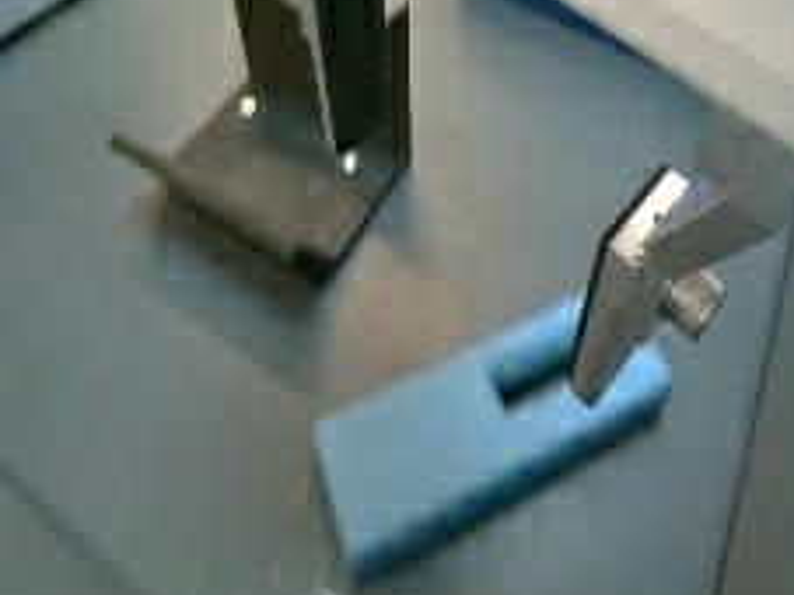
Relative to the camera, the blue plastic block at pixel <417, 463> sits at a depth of 217 mm.
